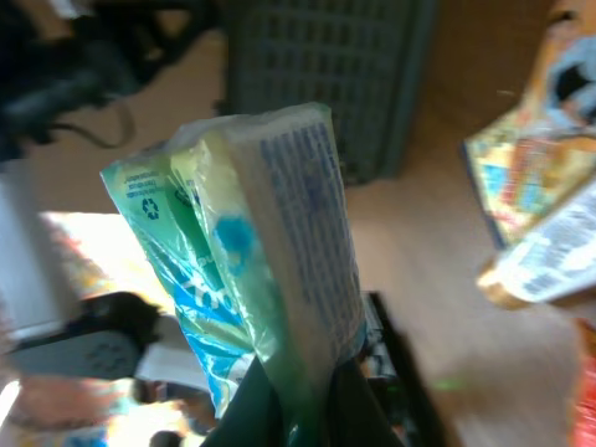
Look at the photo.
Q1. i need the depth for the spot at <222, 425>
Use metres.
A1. 0.061 metres.

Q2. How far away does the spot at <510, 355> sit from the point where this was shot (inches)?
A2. 14.5 inches.

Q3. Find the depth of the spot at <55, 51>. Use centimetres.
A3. 35.1 centimetres.

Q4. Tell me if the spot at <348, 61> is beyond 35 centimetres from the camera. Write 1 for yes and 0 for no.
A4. 1

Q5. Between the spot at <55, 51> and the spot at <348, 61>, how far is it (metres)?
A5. 0.346 metres.

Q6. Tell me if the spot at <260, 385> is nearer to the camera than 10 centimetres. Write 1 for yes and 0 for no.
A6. 1

